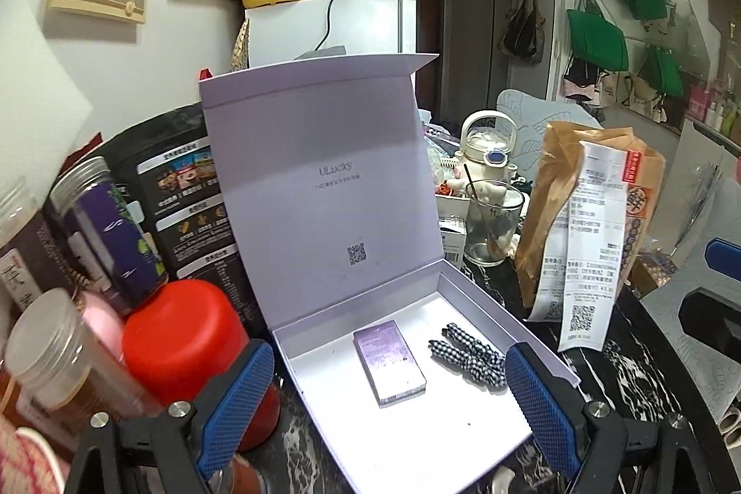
**Compute the depth of the small purple carton at [391, 363] in camera coordinates. No need to be exact.**
~314 millimetres

**is the small purple carton at [391, 363] thinner than 40 millimetres across
True or false?**
false

**How much distance lies between the red canister at [183, 350] and the small purple carton at [391, 363], point to point? No need to be exact.**
~207 millimetres

**Between the open lilac gift box at [439, 453] and the red canister at [183, 350], which is nearer the lens?**
the red canister

